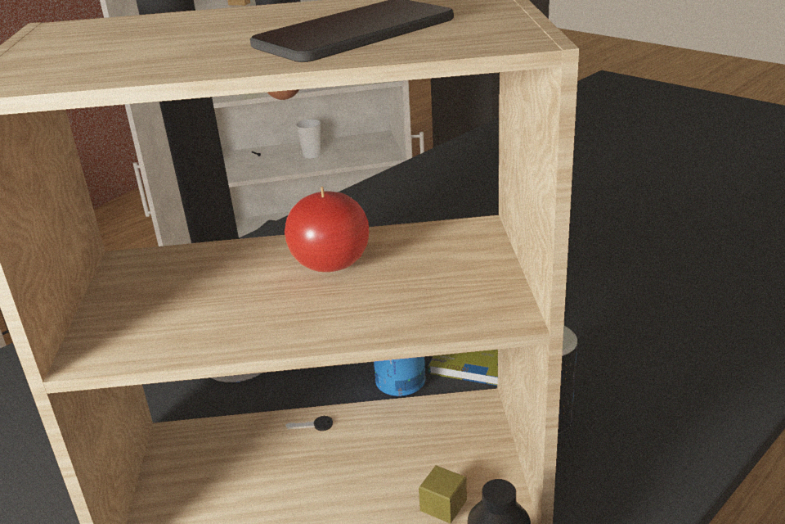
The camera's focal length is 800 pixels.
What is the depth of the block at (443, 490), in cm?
81.7
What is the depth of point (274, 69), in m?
0.57
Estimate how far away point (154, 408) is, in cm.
102.4
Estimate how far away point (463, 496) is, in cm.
83.2
